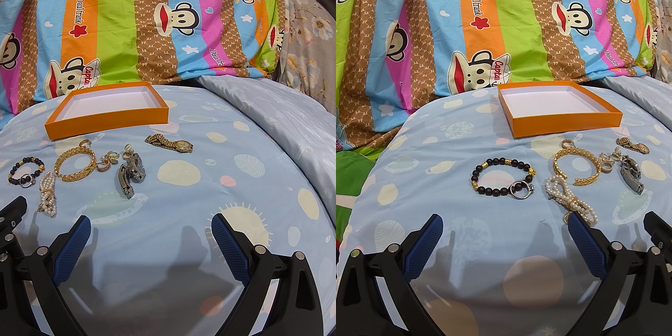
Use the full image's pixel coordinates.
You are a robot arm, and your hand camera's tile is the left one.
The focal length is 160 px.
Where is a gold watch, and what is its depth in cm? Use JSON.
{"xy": [171, 143], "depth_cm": 21.6}
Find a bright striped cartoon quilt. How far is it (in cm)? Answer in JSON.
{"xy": [109, 41], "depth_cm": 40.8}
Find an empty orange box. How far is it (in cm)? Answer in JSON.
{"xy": [109, 121], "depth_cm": 23.9}
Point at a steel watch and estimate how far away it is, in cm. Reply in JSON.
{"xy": [133, 175], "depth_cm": 16.6}
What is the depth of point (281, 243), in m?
0.11
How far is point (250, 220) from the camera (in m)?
0.13
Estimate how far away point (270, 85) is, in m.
0.51
